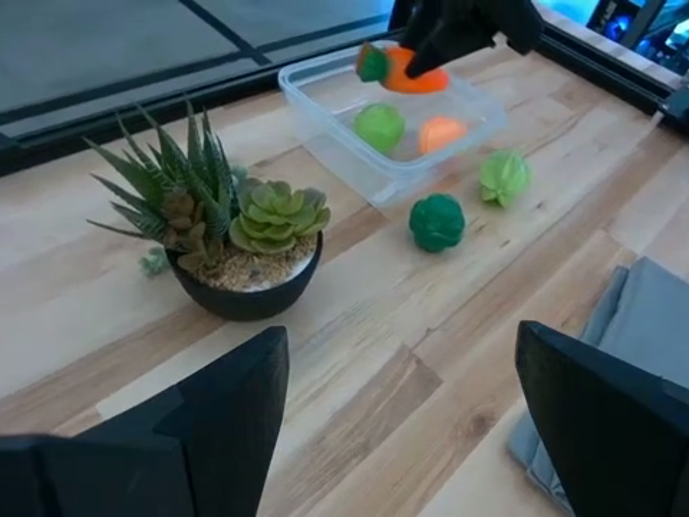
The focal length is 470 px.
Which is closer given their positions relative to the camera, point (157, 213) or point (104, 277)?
point (157, 213)

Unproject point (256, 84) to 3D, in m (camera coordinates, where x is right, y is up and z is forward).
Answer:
(-0.097, 0.192, 0.515)

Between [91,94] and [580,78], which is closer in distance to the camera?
[580,78]

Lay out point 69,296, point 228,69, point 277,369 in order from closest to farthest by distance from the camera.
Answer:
point 277,369 < point 69,296 < point 228,69

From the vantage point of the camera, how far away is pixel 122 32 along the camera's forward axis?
225.2 centimetres

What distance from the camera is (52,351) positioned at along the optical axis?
30.1 cm

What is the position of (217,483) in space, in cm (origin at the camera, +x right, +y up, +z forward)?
(-1.9, -3.3, 6.9)

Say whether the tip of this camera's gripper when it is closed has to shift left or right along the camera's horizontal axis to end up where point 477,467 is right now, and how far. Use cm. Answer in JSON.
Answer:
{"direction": "right", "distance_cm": 7.2}

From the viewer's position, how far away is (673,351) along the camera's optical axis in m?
0.347

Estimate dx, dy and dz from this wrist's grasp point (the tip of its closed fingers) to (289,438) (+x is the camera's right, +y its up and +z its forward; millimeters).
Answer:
(-47, -92, 179)

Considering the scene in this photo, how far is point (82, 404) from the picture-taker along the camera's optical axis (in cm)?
28.3

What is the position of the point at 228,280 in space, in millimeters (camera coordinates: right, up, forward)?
(-70, -14, 284)

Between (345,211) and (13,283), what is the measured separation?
0.845 feet

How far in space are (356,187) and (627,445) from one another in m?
0.384

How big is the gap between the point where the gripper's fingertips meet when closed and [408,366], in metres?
0.233

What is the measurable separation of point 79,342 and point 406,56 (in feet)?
1.188

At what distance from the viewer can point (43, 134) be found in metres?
0.402

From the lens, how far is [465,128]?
1.500 feet

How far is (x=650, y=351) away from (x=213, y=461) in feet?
1.236

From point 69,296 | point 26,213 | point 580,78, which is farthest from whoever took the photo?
point 580,78

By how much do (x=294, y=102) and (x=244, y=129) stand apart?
85 millimetres

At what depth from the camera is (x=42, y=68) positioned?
1.977 meters

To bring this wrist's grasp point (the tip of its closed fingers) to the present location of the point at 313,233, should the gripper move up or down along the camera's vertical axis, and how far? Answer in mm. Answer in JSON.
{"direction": "up", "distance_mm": 36}

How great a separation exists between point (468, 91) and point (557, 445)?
0.439m

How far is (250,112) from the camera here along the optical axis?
1.627 ft

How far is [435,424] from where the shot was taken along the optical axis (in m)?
0.307

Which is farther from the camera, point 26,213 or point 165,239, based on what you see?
point 26,213
